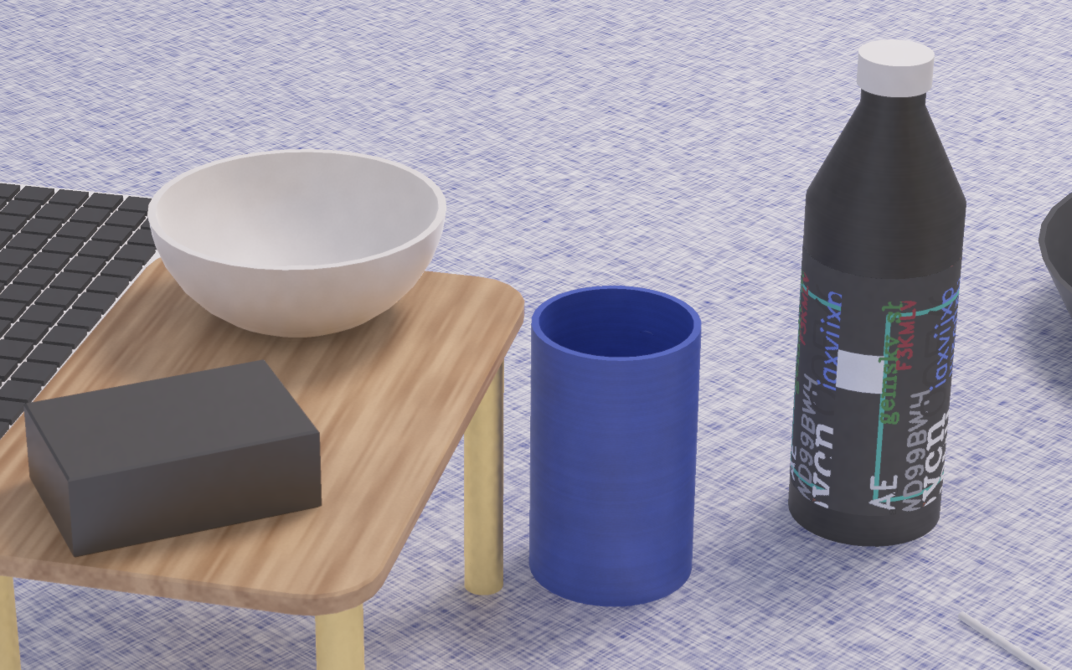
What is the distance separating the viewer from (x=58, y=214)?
1413mm

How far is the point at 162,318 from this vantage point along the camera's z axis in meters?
1.057

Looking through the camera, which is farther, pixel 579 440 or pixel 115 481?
pixel 579 440

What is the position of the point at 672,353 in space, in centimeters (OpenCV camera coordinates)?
(5.3, 0.7, 107.1)

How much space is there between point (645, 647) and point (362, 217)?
0.667 feet

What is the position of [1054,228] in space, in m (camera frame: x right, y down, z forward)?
(0.254, -0.052, 1.351)

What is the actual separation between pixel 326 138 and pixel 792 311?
0.327 m

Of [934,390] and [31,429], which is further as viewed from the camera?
[934,390]

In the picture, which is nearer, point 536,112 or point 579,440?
point 579,440

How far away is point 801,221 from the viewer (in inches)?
57.31

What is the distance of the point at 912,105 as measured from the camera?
3.581ft

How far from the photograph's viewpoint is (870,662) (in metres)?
1.079

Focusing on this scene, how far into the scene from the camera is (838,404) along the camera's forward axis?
1133 millimetres

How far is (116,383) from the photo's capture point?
1009mm

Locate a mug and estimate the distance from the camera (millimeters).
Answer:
[613, 444], 1080 millimeters

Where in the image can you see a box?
(172, 456)

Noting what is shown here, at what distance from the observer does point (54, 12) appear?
1732 millimetres

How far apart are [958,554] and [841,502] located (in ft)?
0.177

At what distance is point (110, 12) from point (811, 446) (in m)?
0.739
